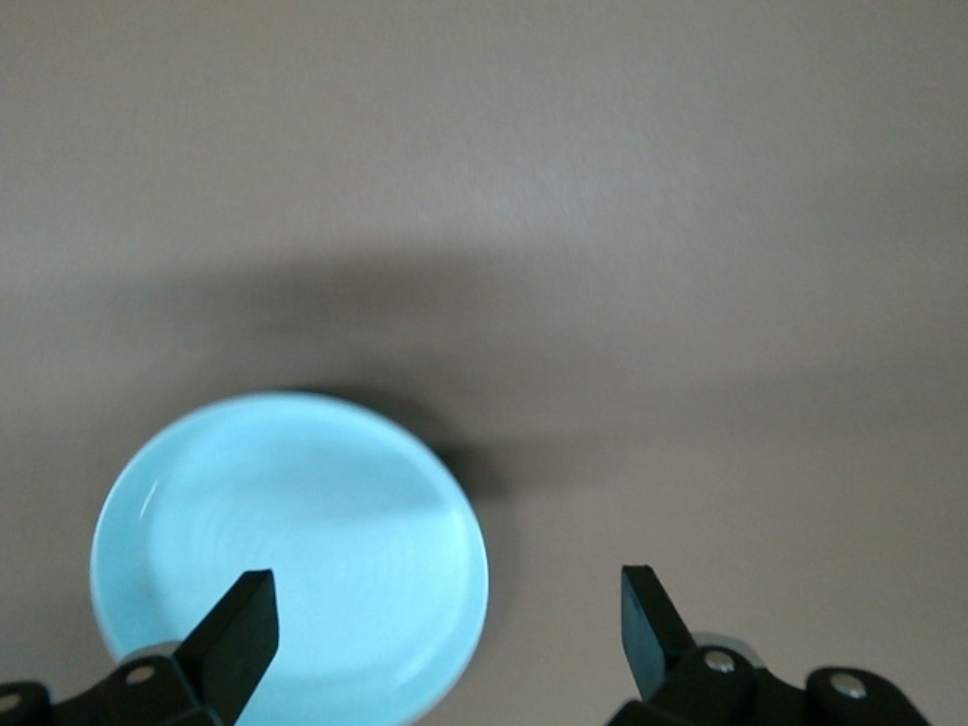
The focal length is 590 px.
- the plate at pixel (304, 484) left-right relation to gripper: Left
- the plate camera distance: 28.7 cm
